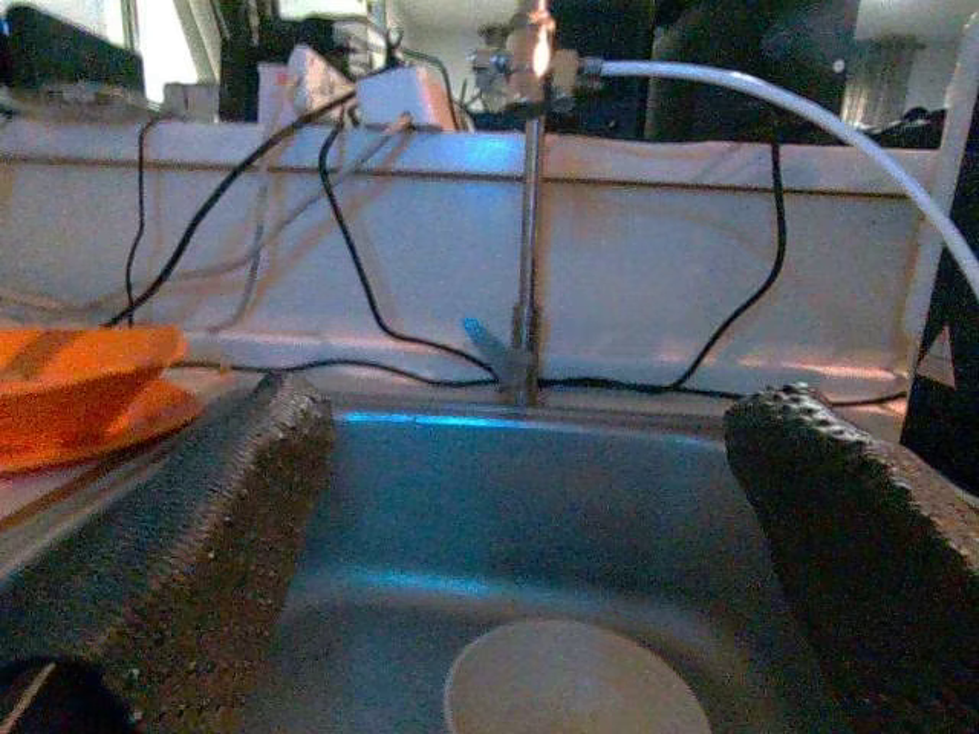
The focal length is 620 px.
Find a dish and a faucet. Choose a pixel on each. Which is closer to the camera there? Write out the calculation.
Dish: pixel (575, 681), depth: about 40.6 cm
Faucet: pixel (528, 231), depth: about 51.1 cm
Depths: 40.6 < 51.1
Answer: dish
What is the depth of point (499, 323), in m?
0.565
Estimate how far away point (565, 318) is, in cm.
58.0
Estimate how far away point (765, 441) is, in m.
0.091
